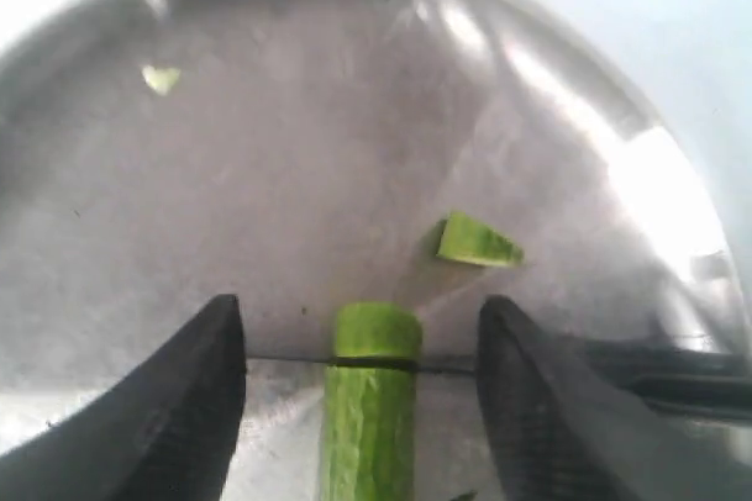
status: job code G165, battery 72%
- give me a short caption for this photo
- slicing a green vegetable on a shiny metal plate.
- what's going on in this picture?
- a long green vegetable is being cut by a thin blade on a round metal plate, with a couple of small cut bits lying nearby and dark gripper fingers on either side.
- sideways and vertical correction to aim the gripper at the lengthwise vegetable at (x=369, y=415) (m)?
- right by 0.002 m, down by 0.042 m
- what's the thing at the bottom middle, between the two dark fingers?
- a long green vegetable
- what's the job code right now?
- G165
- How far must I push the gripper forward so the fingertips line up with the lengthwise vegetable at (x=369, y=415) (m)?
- 0.026 m
